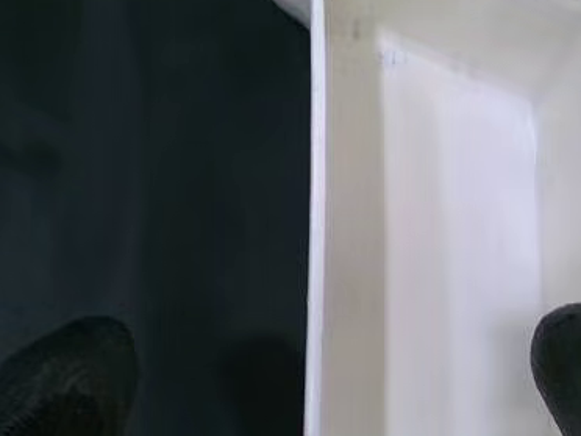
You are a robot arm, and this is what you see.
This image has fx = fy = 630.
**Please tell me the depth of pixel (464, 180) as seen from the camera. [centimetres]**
about 18.9 centimetres

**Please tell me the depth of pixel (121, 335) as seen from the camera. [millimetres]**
about 97 millimetres

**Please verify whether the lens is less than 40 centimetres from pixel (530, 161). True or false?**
true

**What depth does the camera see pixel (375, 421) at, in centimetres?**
about 16.3 centimetres

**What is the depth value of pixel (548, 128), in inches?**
about 7.3 inches

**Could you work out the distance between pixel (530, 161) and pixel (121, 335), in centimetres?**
about 13.9 centimetres

